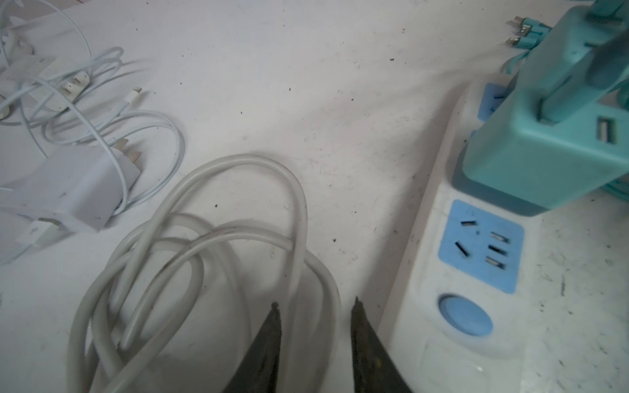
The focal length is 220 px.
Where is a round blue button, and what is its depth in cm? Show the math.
Position in the image: (462, 311)
Opposite edges: (457, 329), (473, 302)
Size in pixels = √((473 - 457)² + (329 - 302)²) = 31 px
Real size ≈ 1.3 cm
Distance from the camera = focal length × real size / size in pixels = 220 × 1.3 / 31 = 9.2 cm
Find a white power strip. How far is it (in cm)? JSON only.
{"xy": [446, 361], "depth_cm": 9.0}
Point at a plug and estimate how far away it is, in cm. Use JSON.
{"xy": [70, 193], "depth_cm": 13.4}
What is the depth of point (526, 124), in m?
0.08
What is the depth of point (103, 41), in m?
0.26
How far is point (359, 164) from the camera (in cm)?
16.5
